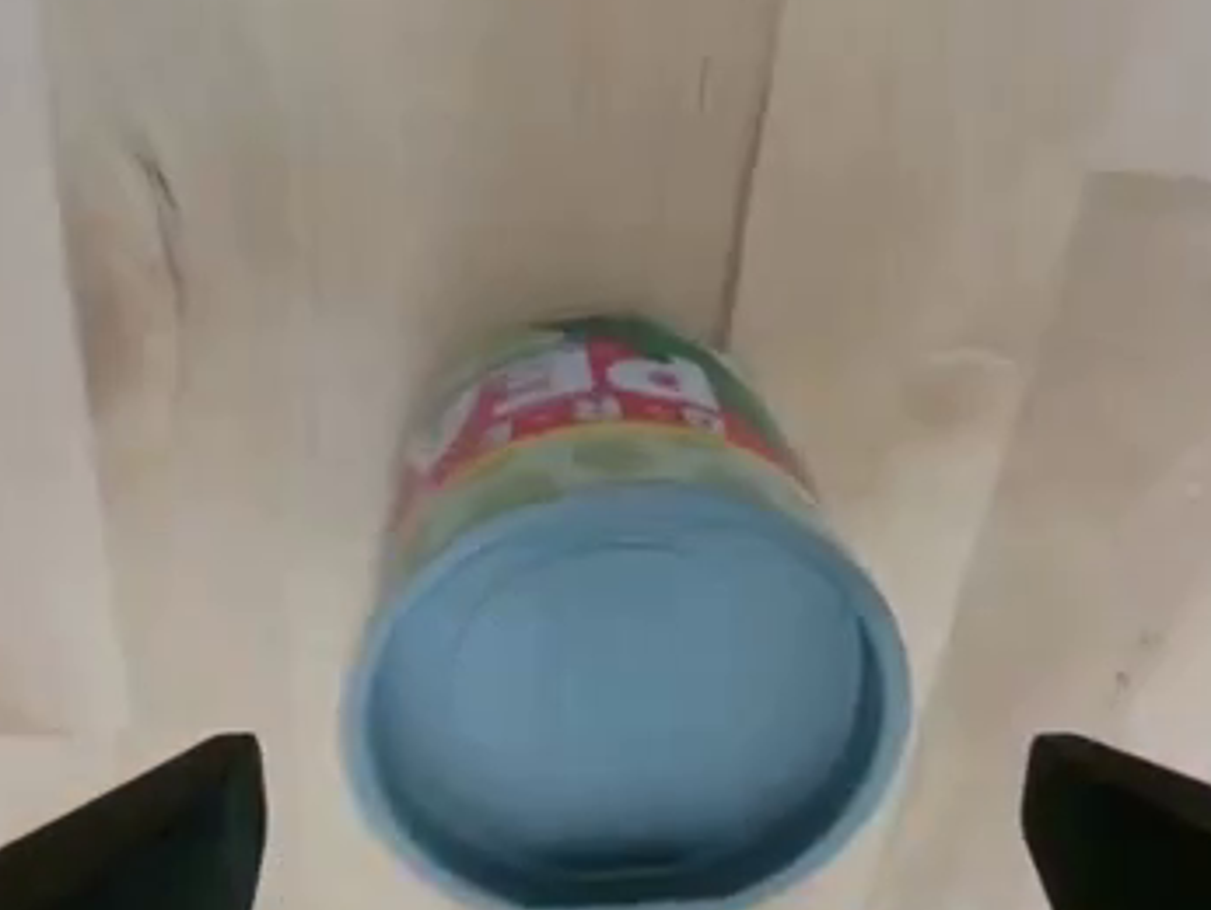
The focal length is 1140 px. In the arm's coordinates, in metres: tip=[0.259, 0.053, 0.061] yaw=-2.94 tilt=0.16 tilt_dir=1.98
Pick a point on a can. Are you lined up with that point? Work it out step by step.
Can: pixel (628, 701)
Spot straight below the gripper: (644, 656)
Gap right in the image: about -0.002 m
Gap up in the image: about -0.006 m
Image right, in the arm's axes = (cos(yaw), sin(yaw)) = (cos(-2.94), sin(-2.94)) = (-0.980, -0.200)
Image up, in the arm's axes = (-sin(yaw), cos(yaw)) = (0.200, -0.980)
Move = gap right * image right + gap up * image up = -0.002 * (-0.980, -0.200) + (-0.006) * (0.200, -0.980) = (0.001, 0.006) m
Target = tip + move = (0.259, 0.053) + (0.001, 0.006) = (0.260, 0.059) m
Distance to move = sqrt(0.001^2 + 0.006^2) = 0.006 m
Lined up (within 0.02 m)? 0.006 < 0.02, so yes
